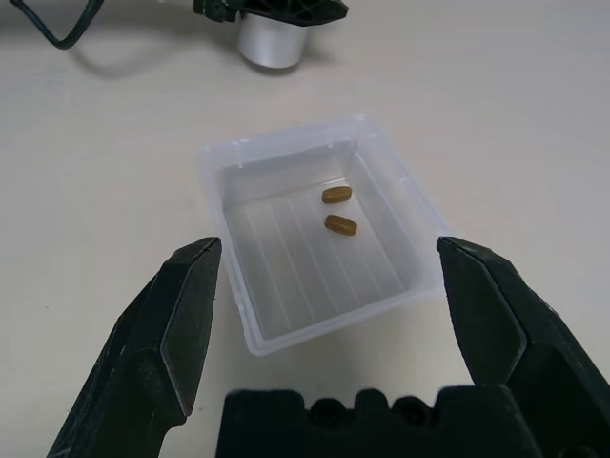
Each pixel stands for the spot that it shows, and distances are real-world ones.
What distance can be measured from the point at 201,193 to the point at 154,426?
181 mm

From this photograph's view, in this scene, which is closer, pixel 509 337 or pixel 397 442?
pixel 397 442

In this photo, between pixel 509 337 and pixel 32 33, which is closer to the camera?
pixel 509 337

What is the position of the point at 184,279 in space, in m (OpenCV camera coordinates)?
(-0.029, 0.013, 0.096)

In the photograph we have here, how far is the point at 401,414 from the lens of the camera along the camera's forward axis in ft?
0.199

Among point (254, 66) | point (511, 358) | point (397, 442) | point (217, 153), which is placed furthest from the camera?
point (254, 66)

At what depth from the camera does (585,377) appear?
0.067 metres

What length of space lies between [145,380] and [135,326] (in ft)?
0.038

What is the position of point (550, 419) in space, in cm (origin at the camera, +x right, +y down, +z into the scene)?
(4.8, 3.7, 7.2)

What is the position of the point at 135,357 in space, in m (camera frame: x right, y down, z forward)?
(-0.033, 0.026, 0.074)

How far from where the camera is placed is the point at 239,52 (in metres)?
0.341

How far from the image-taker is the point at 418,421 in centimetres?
6.1

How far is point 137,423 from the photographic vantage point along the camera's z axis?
7.4 centimetres

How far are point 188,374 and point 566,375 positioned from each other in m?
0.079

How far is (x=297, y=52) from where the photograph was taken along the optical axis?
1.018ft

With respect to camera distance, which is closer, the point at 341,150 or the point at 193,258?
the point at 193,258

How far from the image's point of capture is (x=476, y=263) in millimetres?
99

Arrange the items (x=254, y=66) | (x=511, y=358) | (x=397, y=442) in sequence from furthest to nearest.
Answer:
(x=254, y=66), (x=511, y=358), (x=397, y=442)

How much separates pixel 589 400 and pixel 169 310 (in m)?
0.083

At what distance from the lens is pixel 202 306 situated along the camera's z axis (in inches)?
4.11

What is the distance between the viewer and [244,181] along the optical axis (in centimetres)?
23.6
